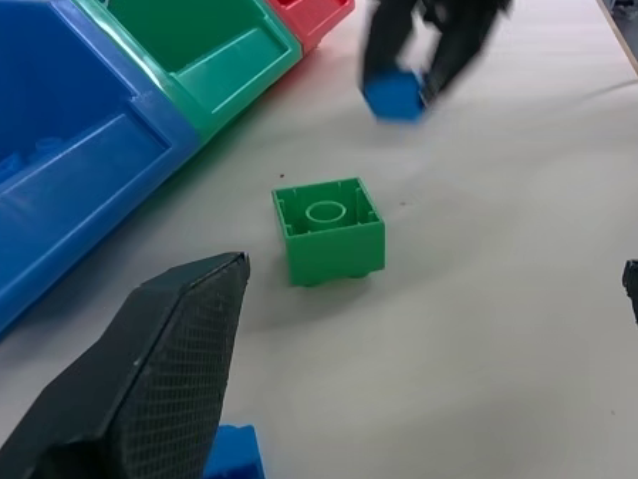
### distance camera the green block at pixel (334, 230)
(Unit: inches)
Roughly 7.0 inches from the viewpoint.

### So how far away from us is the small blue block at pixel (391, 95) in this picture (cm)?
I'd estimate 24.1 centimeters.

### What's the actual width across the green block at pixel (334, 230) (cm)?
Around 3.1 centimeters, I'd say.

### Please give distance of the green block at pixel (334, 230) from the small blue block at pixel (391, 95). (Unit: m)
Estimated: 0.089 meters.

